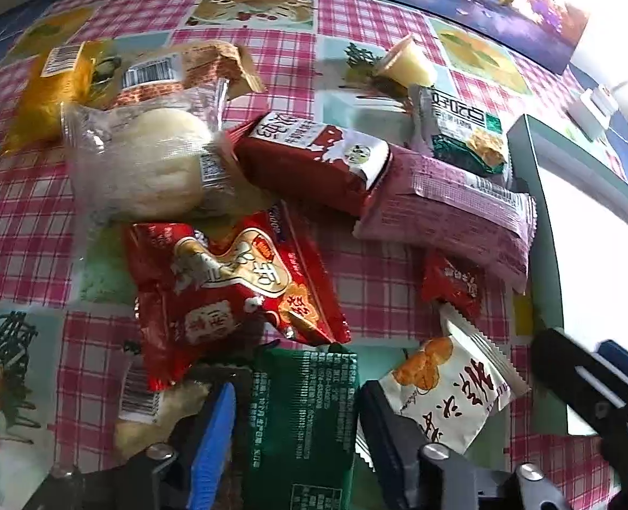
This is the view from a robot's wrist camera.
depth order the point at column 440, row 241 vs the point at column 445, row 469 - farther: The point at column 440, row 241
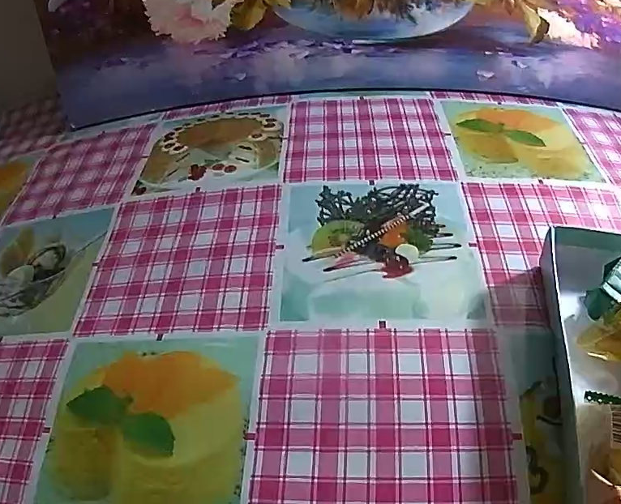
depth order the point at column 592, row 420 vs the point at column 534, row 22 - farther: The point at column 534, row 22
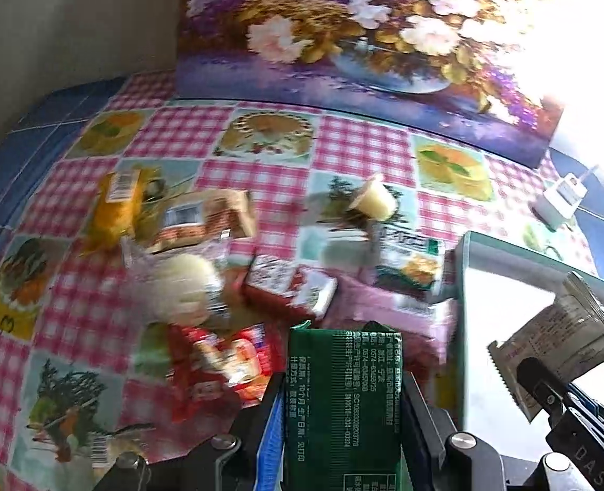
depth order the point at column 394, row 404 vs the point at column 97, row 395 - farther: The point at column 97, row 395
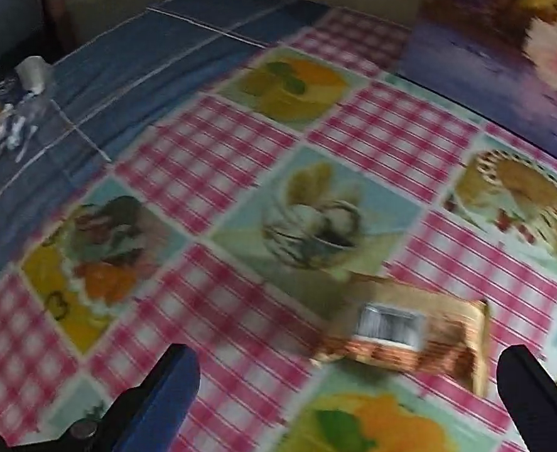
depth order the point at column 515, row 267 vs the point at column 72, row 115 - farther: The point at column 72, row 115
